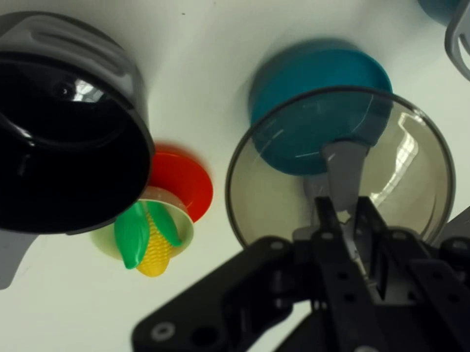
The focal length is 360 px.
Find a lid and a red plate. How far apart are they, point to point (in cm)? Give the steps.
Lid: at (375, 155), depth ≈ 17.8 cm
Red plate: at (179, 175), depth ≈ 30.2 cm
Gap in the image plane ≈ 13.0 cm
Depth gap = 30.2 - 17.8 = 12.4 cm
Distance = √(gap in the image plane² + depth gap²) = √(13.0² + 12.4²) = 18.0 cm
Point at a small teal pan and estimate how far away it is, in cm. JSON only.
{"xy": [322, 64], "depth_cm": 26.8}
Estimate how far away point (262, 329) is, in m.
0.116
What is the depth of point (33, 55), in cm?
16.0
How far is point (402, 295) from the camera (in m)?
0.105
